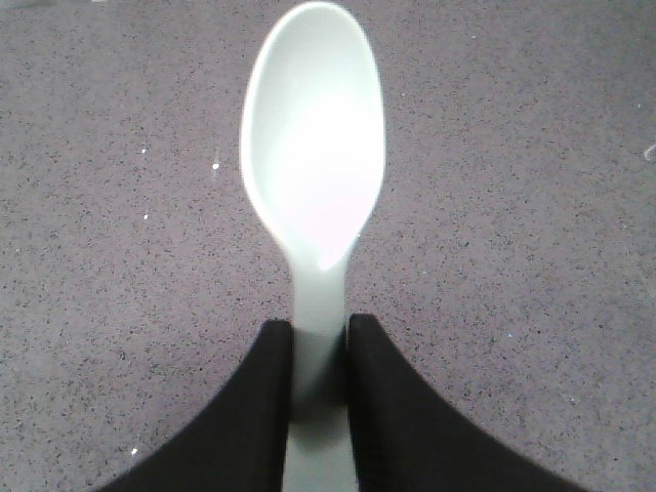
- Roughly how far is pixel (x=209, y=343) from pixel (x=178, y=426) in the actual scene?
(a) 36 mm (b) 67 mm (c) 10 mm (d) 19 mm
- b
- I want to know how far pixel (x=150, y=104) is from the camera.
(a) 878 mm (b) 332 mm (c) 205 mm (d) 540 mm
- d
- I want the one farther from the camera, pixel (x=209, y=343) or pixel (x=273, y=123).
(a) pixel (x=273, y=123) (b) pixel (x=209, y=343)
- b
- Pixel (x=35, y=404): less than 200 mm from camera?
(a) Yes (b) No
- b
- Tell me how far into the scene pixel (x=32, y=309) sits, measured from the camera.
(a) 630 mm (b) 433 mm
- b
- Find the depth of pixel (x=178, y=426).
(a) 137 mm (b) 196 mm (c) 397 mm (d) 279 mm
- c
